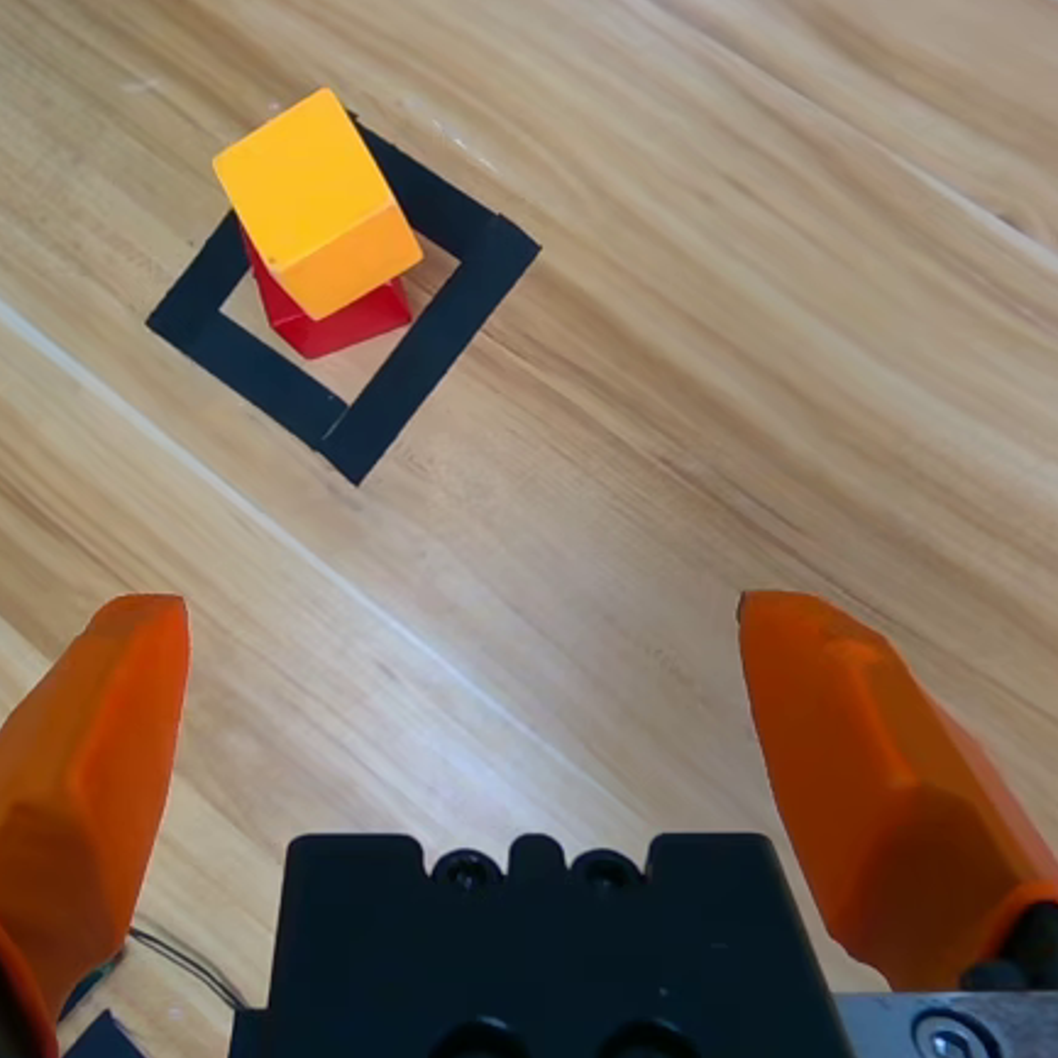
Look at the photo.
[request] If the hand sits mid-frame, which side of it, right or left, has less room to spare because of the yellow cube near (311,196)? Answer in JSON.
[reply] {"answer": "left"}
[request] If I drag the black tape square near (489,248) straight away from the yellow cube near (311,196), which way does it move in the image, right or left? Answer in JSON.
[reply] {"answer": "right"}
